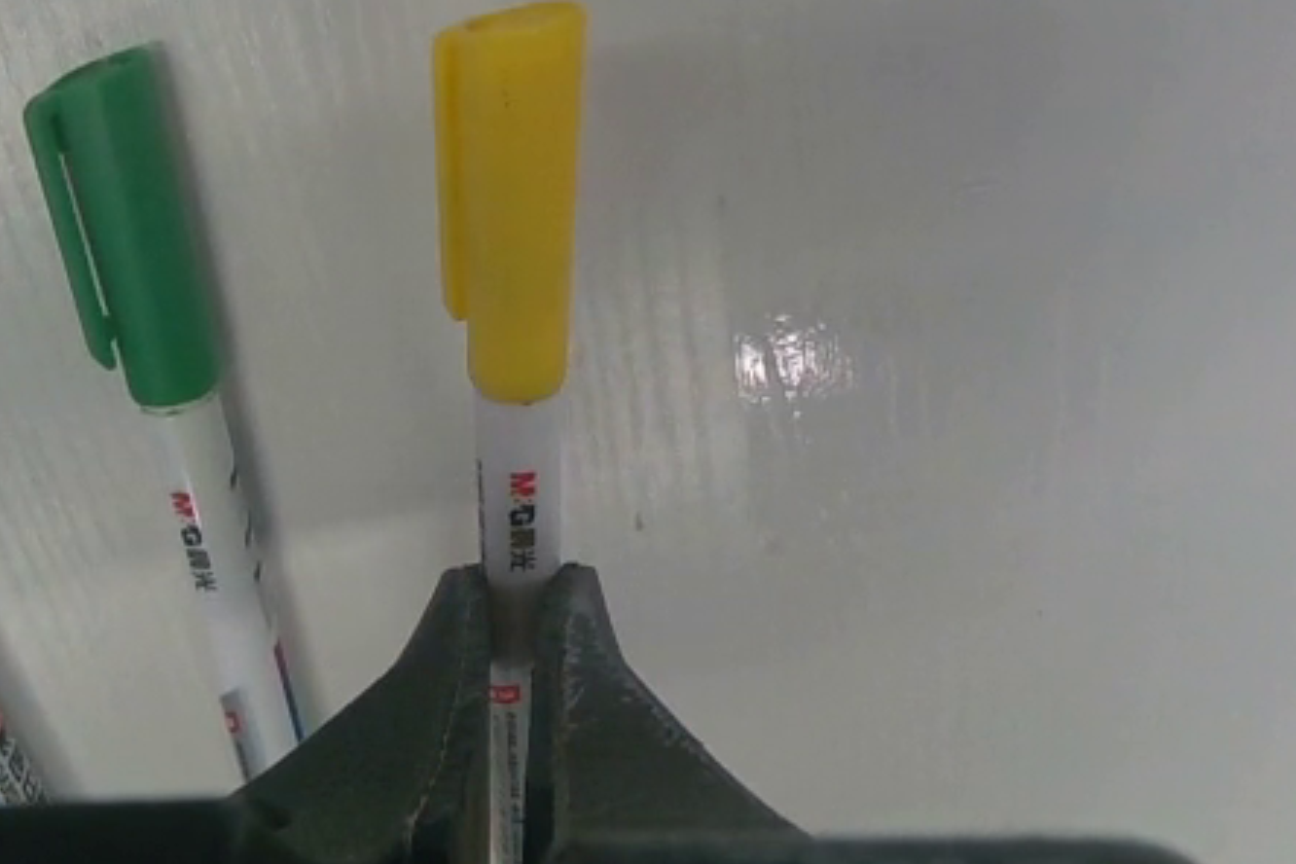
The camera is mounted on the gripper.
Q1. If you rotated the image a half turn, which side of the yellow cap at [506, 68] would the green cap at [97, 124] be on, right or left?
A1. right

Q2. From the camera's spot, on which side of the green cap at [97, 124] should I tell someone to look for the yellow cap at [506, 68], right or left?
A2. right

